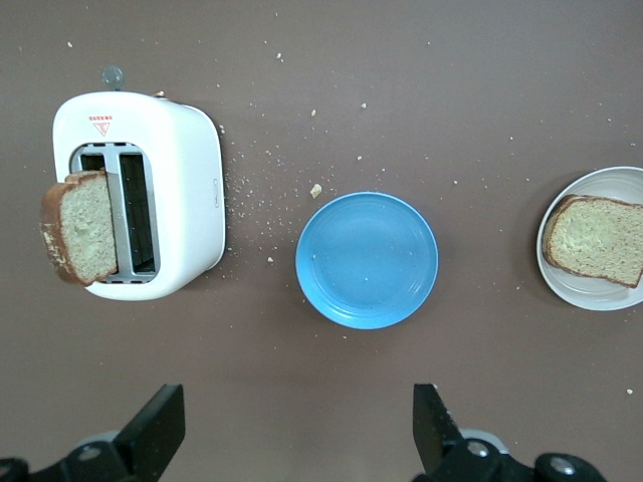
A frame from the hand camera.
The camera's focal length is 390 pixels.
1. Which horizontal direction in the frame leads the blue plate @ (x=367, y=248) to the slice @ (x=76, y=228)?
Left.
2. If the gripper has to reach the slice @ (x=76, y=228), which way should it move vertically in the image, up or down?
Up.
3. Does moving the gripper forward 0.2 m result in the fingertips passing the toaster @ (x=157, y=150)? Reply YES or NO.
NO.
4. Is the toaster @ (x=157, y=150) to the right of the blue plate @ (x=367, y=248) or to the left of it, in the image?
Left.
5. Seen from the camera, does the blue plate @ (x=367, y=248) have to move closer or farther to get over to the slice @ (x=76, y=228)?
Closer.
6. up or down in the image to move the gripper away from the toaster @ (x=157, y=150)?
Down.
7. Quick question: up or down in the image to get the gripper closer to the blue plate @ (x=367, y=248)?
Up.
